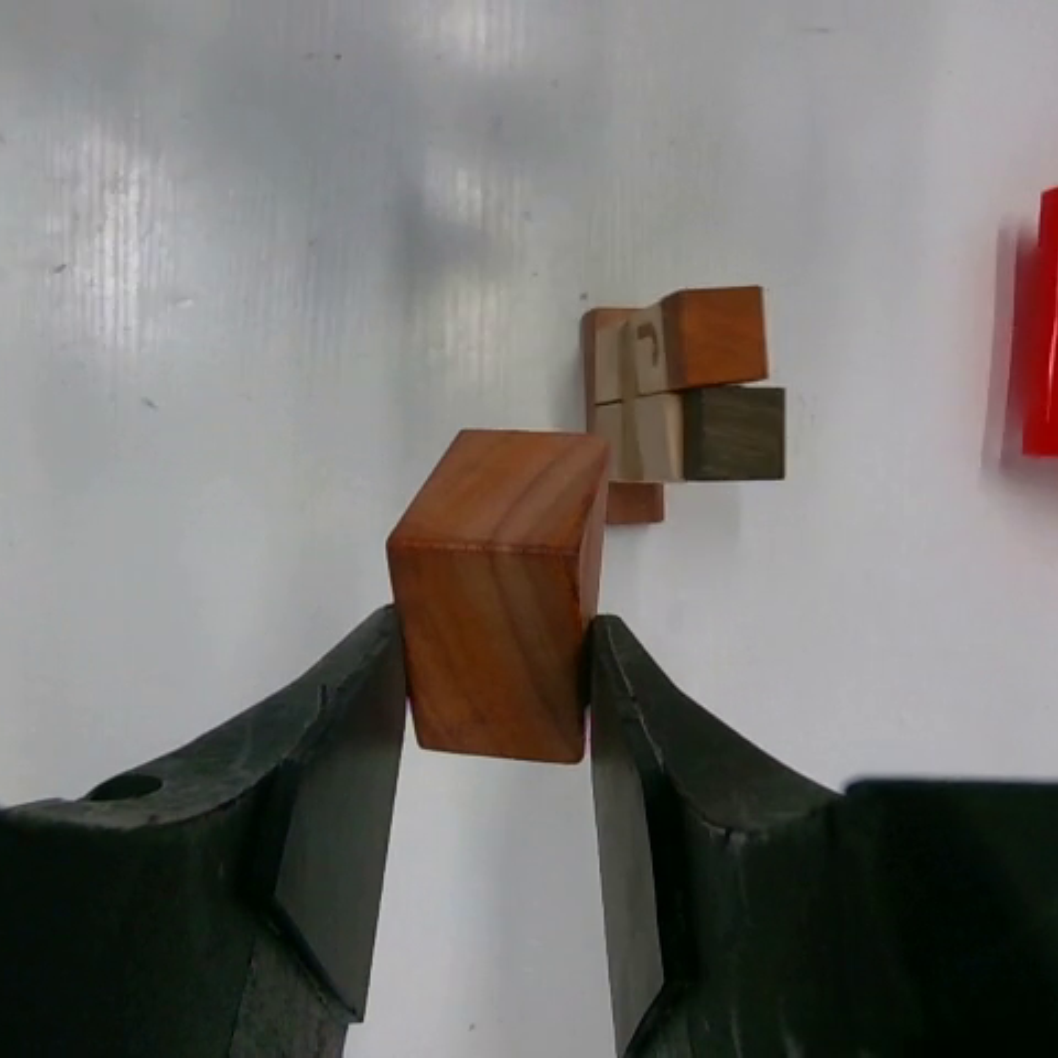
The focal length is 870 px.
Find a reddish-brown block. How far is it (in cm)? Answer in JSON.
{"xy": [501, 591], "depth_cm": 13.0}
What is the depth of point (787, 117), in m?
0.381
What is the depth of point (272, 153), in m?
0.335
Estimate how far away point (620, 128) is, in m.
0.365
